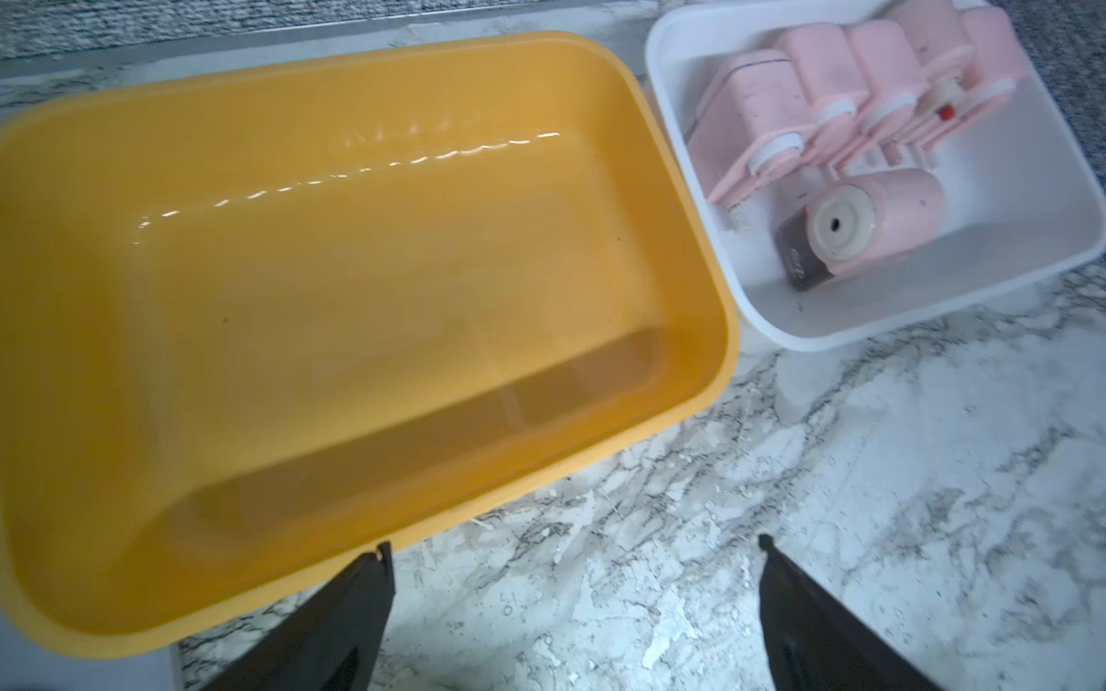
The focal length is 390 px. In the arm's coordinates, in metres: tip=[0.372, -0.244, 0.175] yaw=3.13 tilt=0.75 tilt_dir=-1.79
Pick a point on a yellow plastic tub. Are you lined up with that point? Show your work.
Yellow plastic tub: pixel (366, 291)
Where the gripper would land if it went straight down: (518, 502)
Gap right in the image: about -0.105 m
Gap up in the image: about 0.128 m
Image right, in the arm's axes = (cos(yaw), sin(yaw)) = (cos(3.13), sin(3.13)) = (-1.000, 0.012)
Image up, in the arm's axes = (-sin(yaw), cos(yaw)) = (-0.012, -1.000)
Move = gap right * image right + gap up * image up = -0.105 * (-1.000, 0.012) + 0.128 * (-0.012, -1.000) = (0.103, -0.129) m
Goal = tip + move = (0.372, -0.244) + (0.103, -0.129) = (0.475, -0.373) m
Length of the move = sqrt(0.103^2 + (-0.129)^2) = 0.165 m
Lined up (within 0.02 m)? 0.165 >= 0.02, so no
